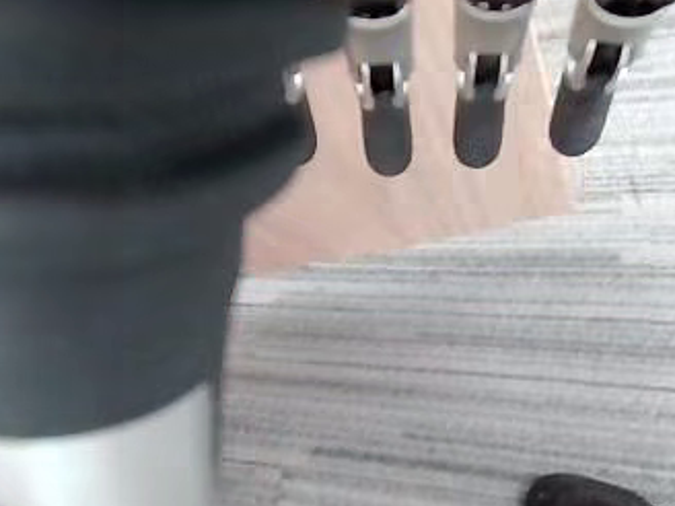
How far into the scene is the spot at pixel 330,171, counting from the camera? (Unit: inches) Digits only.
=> 20
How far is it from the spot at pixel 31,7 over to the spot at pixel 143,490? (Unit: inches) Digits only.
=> 2
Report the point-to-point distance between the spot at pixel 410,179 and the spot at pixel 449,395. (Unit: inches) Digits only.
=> 9
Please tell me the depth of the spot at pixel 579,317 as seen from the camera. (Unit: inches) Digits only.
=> 25
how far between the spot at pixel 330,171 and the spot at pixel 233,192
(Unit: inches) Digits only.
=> 18
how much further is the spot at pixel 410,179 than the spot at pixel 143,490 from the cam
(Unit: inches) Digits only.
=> 18
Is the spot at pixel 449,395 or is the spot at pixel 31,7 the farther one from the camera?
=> spot at pixel 449,395
